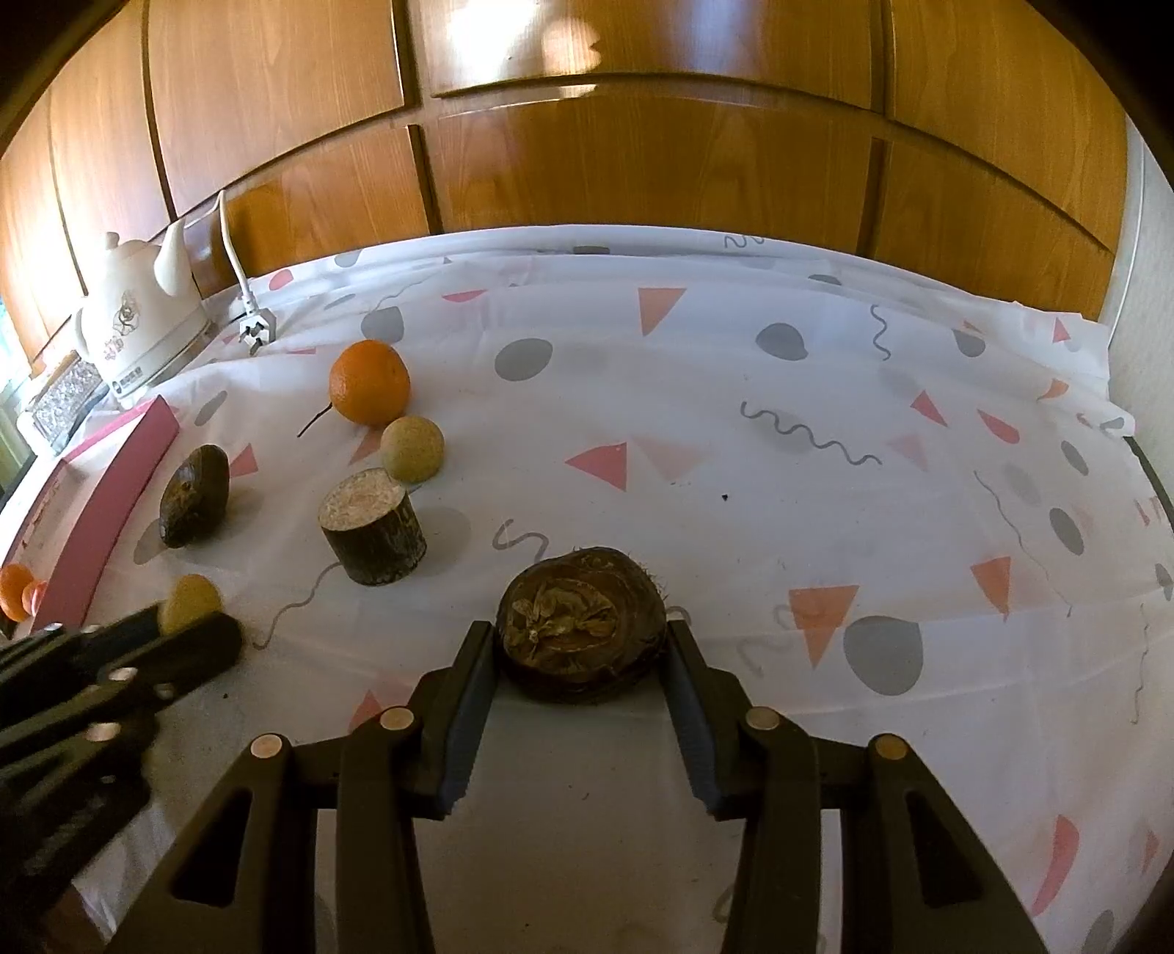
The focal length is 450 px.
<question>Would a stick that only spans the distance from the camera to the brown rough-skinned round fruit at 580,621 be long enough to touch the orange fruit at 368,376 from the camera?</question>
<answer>no</answer>
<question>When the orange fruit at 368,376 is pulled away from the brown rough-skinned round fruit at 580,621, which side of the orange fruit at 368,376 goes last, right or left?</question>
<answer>right</answer>
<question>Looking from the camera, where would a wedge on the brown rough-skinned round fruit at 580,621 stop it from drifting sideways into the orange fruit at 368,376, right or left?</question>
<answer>left</answer>
